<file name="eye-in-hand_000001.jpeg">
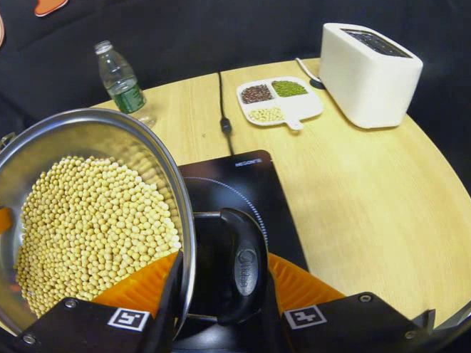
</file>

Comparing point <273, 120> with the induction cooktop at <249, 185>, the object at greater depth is point <273, 120>.
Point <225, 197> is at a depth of 260mm.
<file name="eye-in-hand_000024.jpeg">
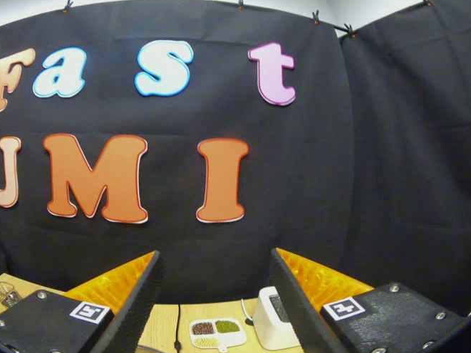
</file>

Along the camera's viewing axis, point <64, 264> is 582mm out.
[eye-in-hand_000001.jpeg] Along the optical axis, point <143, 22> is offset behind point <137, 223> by 215mm.
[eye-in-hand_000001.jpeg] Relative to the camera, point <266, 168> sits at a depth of 280mm.
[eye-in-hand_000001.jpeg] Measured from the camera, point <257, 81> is 454mm away.
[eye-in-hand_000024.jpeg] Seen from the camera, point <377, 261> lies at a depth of 681mm.
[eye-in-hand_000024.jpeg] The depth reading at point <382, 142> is 719mm.
